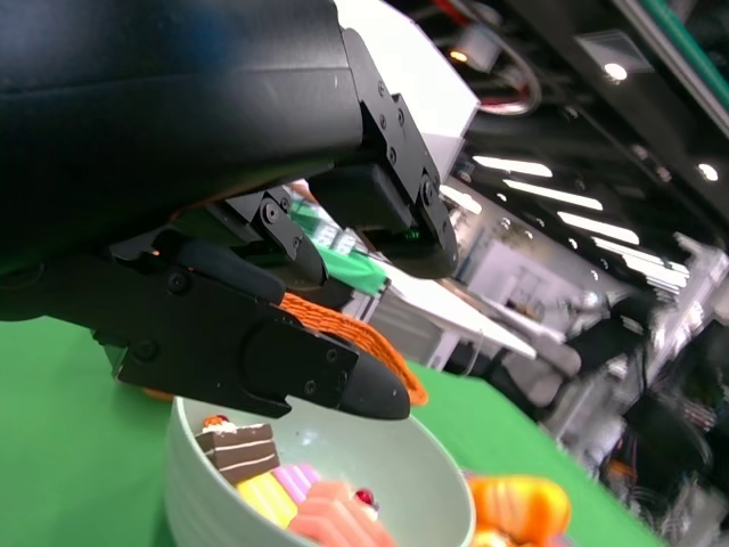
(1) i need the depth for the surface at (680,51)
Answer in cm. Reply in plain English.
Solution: The depth of the surface at (680,51) is 320 cm.
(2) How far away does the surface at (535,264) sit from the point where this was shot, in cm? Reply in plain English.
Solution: From where the picture was taken, the surface at (535,264) is about 574 cm away.
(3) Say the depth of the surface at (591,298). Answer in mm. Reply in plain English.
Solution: In camera coordinates, the surface at (591,298) has a depth of 2326 mm.
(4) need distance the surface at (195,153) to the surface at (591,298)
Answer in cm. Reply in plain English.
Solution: The Euclidean distance from the surface at (195,153) to the surface at (591,298) measures 255 cm.
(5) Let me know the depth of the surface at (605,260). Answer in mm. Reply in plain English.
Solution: Along the camera's viewing axis, the surface at (605,260) is 5900 mm out.
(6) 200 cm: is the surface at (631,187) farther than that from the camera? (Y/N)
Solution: Y
